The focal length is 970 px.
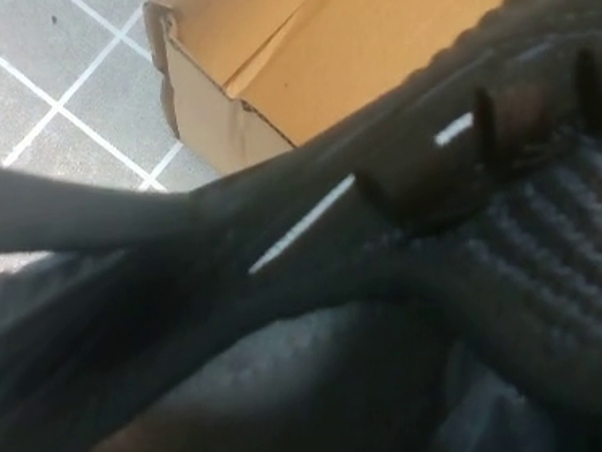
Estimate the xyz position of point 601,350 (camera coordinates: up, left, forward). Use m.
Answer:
(-0.011, -0.027, 0.090)

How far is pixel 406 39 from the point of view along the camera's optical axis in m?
0.388

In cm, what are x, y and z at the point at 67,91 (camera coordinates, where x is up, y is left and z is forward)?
(5.5, 9.5, 39.5)

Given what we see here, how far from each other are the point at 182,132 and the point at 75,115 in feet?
0.165

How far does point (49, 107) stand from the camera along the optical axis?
0.393 metres

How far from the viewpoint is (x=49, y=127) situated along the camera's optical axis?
1.285 ft

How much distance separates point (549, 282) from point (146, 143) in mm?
314

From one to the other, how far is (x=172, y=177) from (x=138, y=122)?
2.7 centimetres

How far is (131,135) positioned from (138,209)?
0.271 meters

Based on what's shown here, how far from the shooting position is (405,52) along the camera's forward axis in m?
0.387

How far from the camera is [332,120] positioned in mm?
380

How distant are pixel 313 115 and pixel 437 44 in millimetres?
58

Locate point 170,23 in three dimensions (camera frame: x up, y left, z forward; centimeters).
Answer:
(5.5, 3.6, 26.5)

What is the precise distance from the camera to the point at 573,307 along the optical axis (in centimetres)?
9.2

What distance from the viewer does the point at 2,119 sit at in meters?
0.391

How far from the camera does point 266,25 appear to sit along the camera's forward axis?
0.361 m

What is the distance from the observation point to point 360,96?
0.383 metres

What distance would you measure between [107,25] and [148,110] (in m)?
0.041
